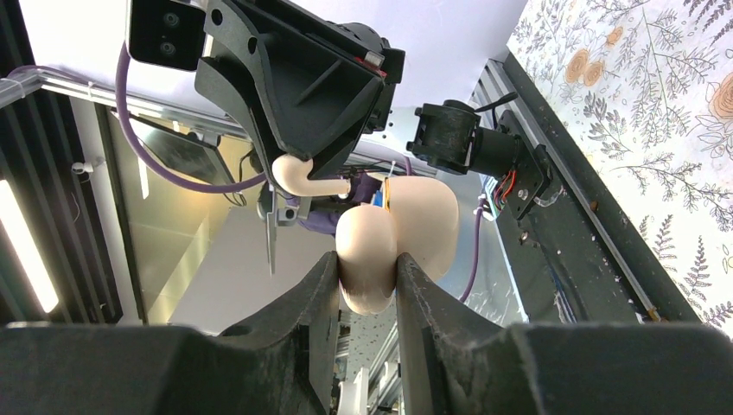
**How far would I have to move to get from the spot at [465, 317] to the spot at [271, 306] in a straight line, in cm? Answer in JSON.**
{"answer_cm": 4.4}

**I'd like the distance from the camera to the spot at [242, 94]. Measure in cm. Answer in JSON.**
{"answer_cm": 20.0}

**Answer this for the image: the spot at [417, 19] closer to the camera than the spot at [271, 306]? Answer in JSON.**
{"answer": false}

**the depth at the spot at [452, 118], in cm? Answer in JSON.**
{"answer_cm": 47.9}

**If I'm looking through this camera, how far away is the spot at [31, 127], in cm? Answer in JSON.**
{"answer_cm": 222.8}

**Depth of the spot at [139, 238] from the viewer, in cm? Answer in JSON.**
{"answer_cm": 350.2}

